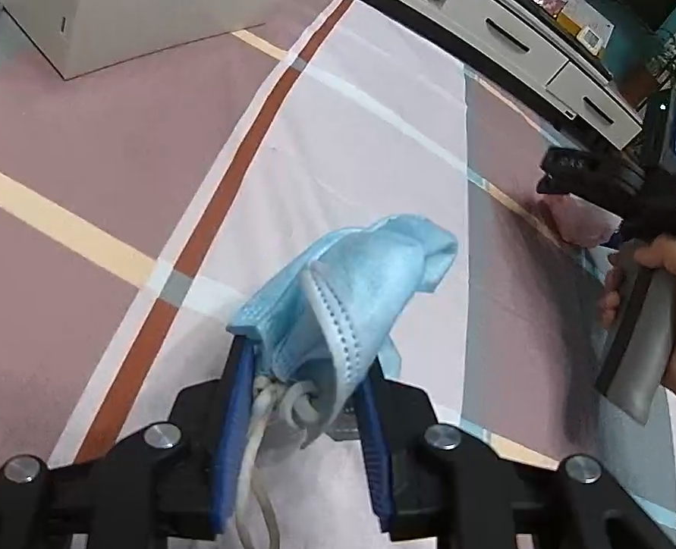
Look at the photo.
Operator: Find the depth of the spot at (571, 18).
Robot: 178.1 cm.
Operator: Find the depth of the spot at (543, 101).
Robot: 192.0 cm.
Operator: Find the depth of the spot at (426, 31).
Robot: 172.0 cm.
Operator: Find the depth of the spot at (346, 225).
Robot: 24.7 cm.
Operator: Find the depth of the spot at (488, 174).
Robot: 36.9 cm.
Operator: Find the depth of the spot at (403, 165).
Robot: 30.6 cm.
